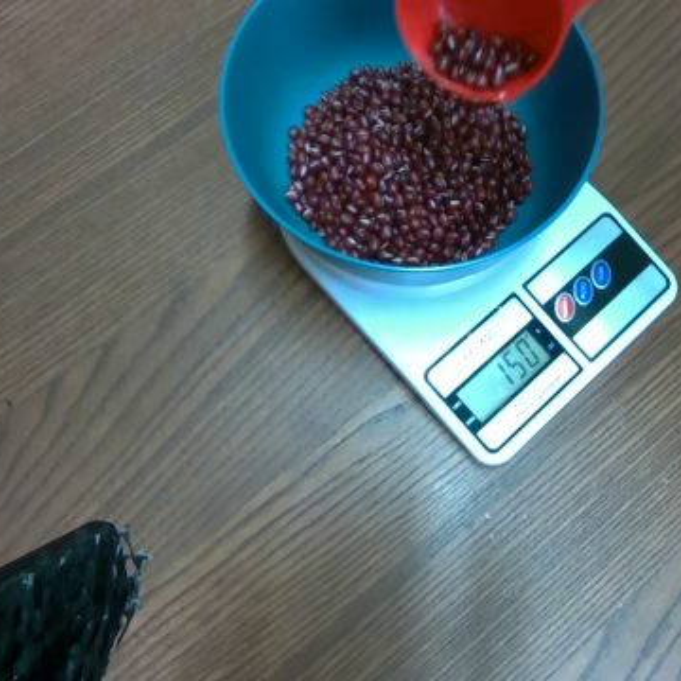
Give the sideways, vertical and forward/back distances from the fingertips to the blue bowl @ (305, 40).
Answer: 0.061 meters left, 0.073 meters up, 0.268 meters forward
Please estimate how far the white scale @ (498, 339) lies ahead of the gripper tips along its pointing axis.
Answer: 0.222 meters
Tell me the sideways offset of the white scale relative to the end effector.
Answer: 0.037 meters right
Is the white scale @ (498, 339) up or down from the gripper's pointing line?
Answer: down
